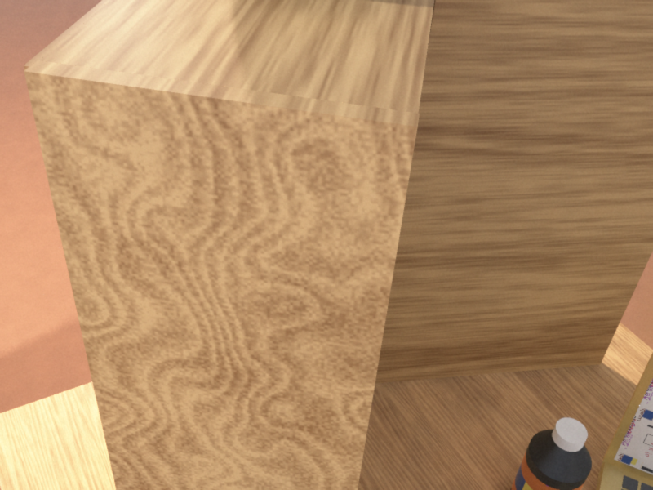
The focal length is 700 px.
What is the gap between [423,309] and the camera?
31.55 inches

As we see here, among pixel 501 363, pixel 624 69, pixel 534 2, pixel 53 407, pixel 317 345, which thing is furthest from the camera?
pixel 501 363

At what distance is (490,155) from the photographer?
680mm

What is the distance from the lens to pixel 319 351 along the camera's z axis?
0.39 meters

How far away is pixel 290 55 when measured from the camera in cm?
34.3

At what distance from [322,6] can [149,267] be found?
174mm

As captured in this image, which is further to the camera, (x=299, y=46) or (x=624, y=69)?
(x=624, y=69)

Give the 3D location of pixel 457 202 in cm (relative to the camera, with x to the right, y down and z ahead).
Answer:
(13.2, -4.3, 71.0)

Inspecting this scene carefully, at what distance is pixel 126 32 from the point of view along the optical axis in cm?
35.2

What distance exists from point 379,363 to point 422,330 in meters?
0.07

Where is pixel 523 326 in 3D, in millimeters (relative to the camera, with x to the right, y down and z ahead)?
(237, 98, 848)

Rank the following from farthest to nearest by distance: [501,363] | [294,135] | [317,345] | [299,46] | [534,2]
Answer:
[501,363]
[534,2]
[317,345]
[299,46]
[294,135]

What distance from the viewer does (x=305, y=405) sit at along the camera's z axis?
422mm

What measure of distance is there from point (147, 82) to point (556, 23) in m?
0.42

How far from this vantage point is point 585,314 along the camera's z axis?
0.85 m

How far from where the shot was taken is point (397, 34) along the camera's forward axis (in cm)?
37.2

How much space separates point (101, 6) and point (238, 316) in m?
0.18

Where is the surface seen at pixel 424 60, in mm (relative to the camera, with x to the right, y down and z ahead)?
(48, -91, 349)

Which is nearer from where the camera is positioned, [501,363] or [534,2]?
[534,2]

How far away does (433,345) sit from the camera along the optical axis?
0.84 metres

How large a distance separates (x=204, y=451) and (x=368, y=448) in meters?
0.37

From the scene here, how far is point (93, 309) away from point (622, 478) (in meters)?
0.64
